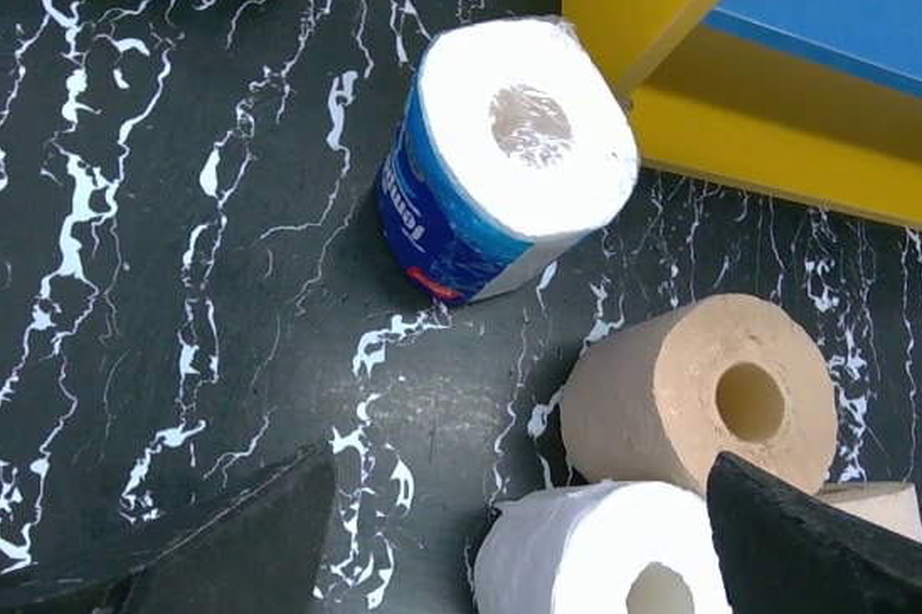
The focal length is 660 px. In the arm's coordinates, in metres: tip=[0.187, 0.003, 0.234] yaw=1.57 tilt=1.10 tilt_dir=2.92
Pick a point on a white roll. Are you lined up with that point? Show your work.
White roll: at (598, 584)
Where the gripper would land if lowered straight down: (354, 481)
Gap right in the image ≈ 0.088 m
Gap up in the image ≈ -0.044 m
Image right, in the arm's axes = (cos(yaw), sin(yaw)) = (cos(1.57), sin(1.57)) = (0.001, 1.000)
Image up, in the arm's axes = (-sin(yaw), cos(yaw)) = (-1.000, 0.001)
Move = gap right · image right + gap up · image up = 0.088 · (0.001, 1.000) + (-0.044) · (-1.000, 0.001) = (0.044, 0.088) m
Goal = tip + move = (0.187, 0.003) + (0.044, 0.088) = (0.231, 0.091) m
Distance to move = √(0.044² + 0.088²) = 0.098 m
Lined up (within 0.02 m)? 0.098 ≥ 0.02, so no
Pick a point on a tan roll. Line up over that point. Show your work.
Tan roll: at (717, 374)
Where the gripper would land if lowered straight down: (354, 481)
Gap right in the image ≈ 0.152 m
Gap up in the image ≈ 0.052 m
Image right, in the arm's axes = (cos(yaw), sin(yaw)) = (cos(1.57), sin(1.57)) = (0.001, 1.000)
Image up, in the arm's axes = (-sin(yaw), cos(yaw)) = (-1.000, 0.001)
Move = gap right · image right + gap up · image up = 0.152 · (0.001, 1.000) + 0.052 · (-1.000, 0.001) = (-0.052, 0.152) m
Goal = tip + move = (0.187, 0.003) + (-0.052, 0.152) = (0.135, 0.155) m
Distance to move = √((-0.052)² + 0.152²) = 0.161 m
Already lined up (within 0.02 m)? 0.161 ≥ 0.02, so no
